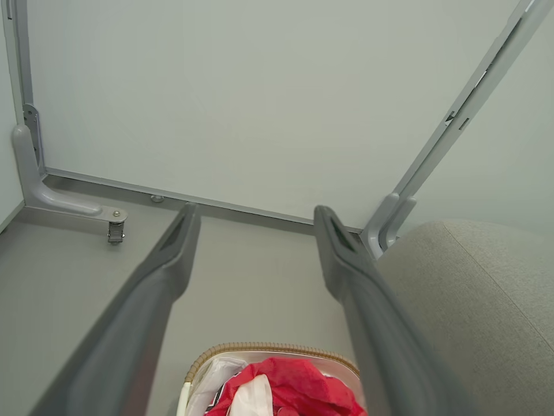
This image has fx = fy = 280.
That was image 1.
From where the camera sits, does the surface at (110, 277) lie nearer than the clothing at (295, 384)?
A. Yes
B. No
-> B
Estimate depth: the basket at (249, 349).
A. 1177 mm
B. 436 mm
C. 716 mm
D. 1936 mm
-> B
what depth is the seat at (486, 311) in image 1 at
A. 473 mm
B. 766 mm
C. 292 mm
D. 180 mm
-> A
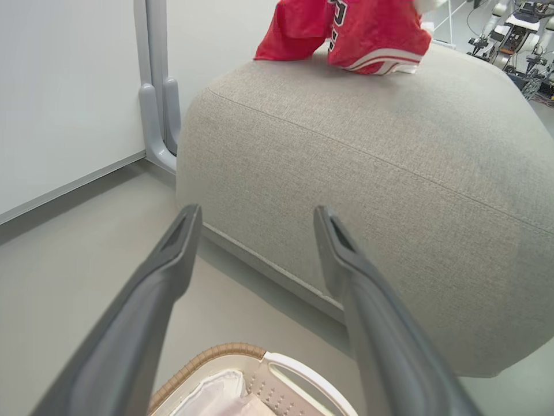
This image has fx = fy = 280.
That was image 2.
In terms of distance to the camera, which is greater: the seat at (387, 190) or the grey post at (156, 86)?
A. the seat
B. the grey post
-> B
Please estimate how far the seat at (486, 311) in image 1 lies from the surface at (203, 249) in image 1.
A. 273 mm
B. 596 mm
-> B
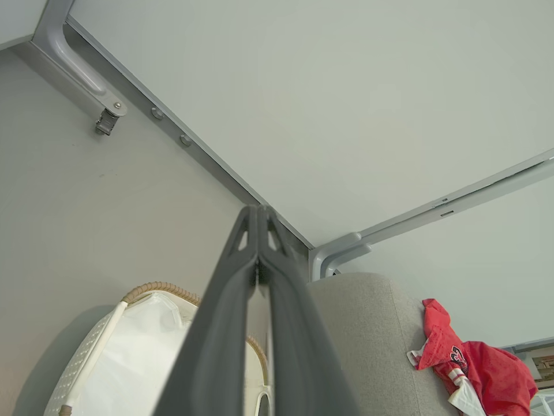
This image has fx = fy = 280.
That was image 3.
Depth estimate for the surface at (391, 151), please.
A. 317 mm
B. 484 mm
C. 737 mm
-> C
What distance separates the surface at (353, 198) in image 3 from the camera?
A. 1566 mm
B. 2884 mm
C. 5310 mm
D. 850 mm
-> D
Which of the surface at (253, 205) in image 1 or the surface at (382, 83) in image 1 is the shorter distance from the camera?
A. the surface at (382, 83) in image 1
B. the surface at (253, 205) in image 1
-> A
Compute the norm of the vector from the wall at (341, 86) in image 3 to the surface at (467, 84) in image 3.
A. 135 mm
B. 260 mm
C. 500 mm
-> B
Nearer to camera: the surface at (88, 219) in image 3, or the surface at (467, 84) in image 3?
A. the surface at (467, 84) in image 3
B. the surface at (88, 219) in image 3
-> B
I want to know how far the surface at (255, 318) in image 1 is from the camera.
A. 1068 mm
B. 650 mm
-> B
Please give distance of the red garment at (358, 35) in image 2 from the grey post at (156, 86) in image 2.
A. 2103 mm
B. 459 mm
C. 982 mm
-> B
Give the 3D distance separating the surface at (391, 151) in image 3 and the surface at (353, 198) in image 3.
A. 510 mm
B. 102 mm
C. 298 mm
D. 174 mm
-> D
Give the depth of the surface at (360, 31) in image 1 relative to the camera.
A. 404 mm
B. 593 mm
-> B
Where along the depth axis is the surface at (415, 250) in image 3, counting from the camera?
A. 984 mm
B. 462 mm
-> A
